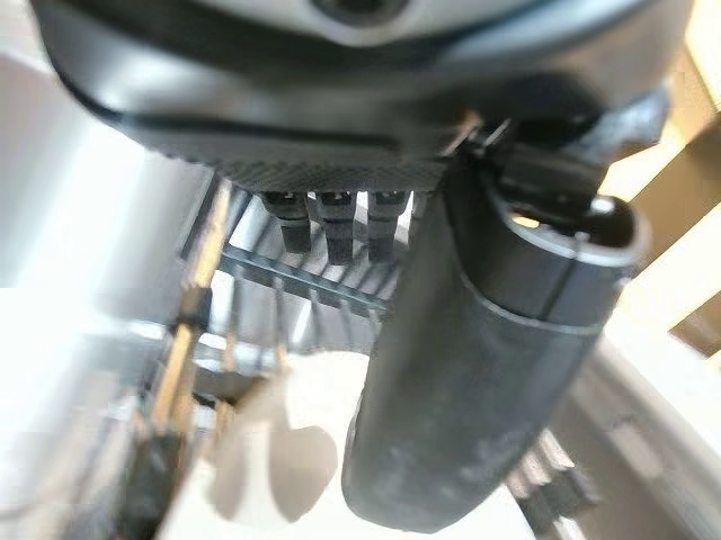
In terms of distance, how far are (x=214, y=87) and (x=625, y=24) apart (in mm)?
53

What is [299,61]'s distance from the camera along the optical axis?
1.76 inches

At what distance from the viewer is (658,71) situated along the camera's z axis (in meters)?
0.045

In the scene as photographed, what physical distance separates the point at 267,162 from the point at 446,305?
0.044 m

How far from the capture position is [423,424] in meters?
0.066

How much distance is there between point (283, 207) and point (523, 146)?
9.5 centimetres

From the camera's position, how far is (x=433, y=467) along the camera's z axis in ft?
0.229

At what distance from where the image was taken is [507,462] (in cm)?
6.7

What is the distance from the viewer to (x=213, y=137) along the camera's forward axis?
0.056m

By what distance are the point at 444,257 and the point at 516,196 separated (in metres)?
0.014

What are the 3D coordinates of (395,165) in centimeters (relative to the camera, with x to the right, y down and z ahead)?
(0.4, -2.4, 6.8)

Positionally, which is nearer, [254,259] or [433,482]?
[433,482]

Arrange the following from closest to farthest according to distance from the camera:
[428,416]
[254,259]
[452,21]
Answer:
[452,21] → [428,416] → [254,259]

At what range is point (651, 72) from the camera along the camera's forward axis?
45mm

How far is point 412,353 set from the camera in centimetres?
6.2

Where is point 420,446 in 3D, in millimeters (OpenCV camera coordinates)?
(9, 32, 68)

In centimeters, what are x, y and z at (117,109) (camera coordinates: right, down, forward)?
(-3.9, -2.7, 5.1)

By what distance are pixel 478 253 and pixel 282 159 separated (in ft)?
0.134

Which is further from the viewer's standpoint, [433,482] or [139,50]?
[433,482]

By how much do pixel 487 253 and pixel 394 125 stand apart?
24 millimetres

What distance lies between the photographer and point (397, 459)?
0.238 feet

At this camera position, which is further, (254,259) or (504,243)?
(254,259)

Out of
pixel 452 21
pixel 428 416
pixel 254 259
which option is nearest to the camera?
pixel 452 21
